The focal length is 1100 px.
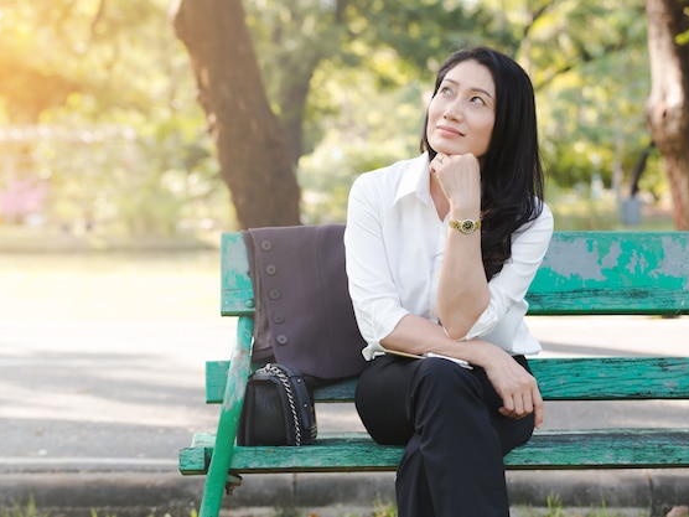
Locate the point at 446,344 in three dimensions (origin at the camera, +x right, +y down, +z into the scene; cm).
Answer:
(31, 26, 335)

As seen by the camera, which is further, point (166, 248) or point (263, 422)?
point (166, 248)

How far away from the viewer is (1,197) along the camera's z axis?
27369 millimetres

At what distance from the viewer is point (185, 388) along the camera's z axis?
7.43 m

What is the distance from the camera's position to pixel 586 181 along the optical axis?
4027cm

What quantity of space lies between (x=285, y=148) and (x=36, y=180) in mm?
17550

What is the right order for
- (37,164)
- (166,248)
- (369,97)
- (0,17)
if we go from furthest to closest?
(369,97)
(37,164)
(166,248)
(0,17)

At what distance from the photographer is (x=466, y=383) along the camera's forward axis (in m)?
3.12

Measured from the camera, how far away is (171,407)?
6.72 meters

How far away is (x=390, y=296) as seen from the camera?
343 cm

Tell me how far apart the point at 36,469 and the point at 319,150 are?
82.3 ft

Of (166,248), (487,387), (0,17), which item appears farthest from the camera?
(166,248)

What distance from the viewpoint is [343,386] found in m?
3.68

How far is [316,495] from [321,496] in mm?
20

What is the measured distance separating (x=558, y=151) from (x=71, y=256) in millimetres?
16794

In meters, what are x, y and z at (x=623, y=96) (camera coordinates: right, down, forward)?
(6.95, -4.04, 27.26)

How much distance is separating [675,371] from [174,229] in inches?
787

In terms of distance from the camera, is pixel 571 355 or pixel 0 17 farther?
pixel 0 17

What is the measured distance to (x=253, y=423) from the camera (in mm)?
3377

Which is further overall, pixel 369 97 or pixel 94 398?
pixel 369 97

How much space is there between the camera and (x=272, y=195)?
1091cm

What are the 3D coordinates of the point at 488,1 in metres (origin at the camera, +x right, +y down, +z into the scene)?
(4.91, -8.72, 37.28)

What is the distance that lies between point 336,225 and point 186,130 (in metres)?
22.2
